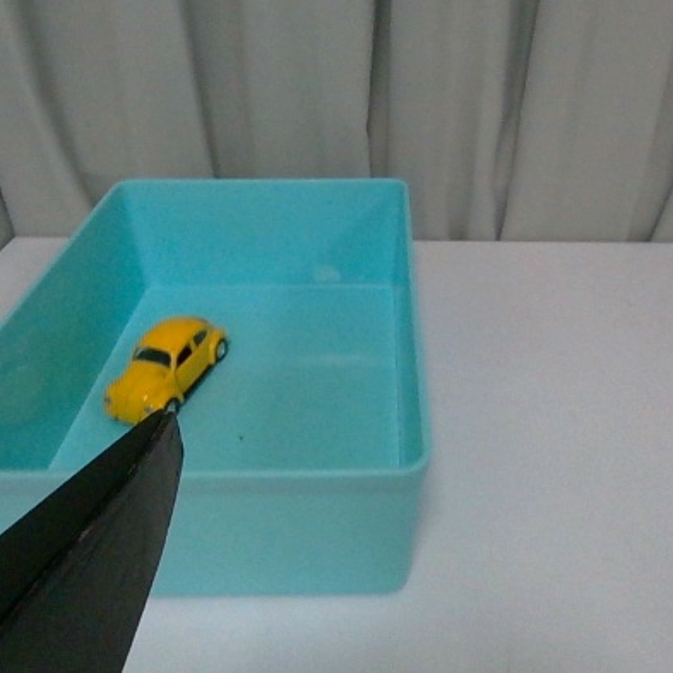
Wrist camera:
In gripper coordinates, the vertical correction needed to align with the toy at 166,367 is 8.1 inches down.
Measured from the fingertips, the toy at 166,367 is 14.7 inches away.
